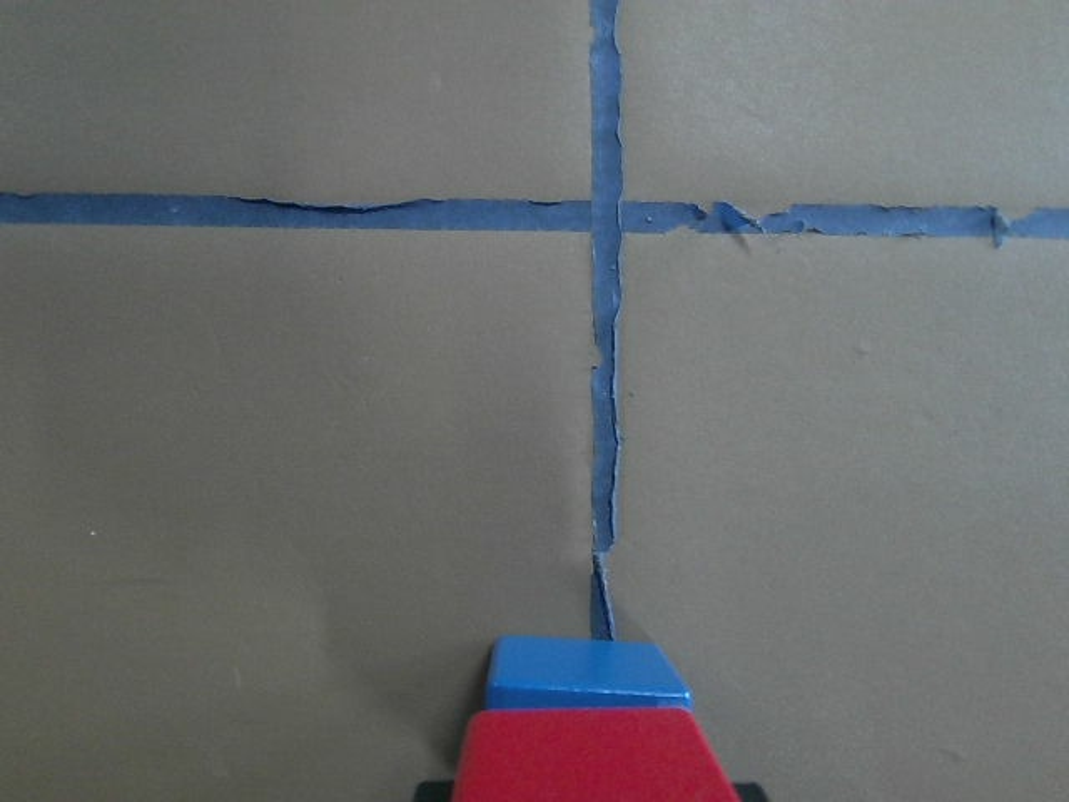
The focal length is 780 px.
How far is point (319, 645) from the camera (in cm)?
23.7
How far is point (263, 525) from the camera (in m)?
0.239
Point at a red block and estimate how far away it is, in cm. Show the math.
Pixel: (637, 752)
Opposite edges: (463, 755), (714, 755)
Span in the image = 714 - 463 = 251 px
Actual span ≈ 5.0 cm
Depth = focal length * actual span / span in the image = 780 * 5.0 / 251 = 15.5 cm
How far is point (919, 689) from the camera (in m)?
0.241
